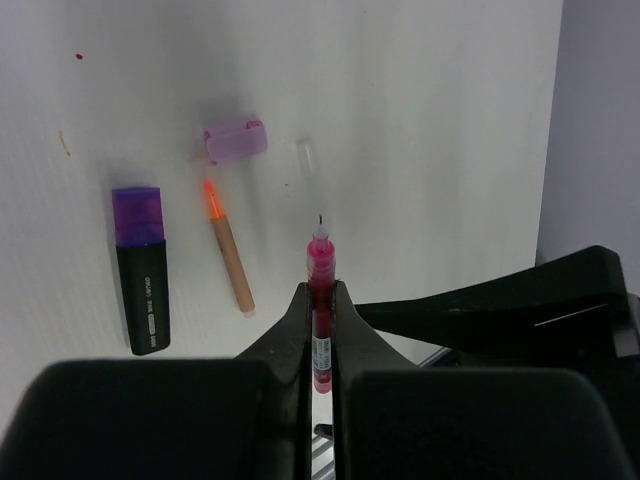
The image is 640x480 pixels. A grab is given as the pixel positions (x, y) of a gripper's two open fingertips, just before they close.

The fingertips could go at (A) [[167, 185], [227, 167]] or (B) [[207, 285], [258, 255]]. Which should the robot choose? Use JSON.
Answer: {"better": "B", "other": "slips"}

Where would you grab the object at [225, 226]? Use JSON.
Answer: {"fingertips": [[205, 261], [247, 240]]}

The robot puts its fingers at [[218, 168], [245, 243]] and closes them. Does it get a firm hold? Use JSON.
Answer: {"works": false, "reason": "misses"}

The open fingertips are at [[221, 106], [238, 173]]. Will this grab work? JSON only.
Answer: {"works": true}

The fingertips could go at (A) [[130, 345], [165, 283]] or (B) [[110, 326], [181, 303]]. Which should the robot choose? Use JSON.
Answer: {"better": "B", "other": "too_narrow"}

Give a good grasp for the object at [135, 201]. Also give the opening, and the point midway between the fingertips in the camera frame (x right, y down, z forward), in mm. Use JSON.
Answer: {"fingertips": [[98, 280], [181, 266]], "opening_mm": 48, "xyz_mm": [-113, 19, 241]}

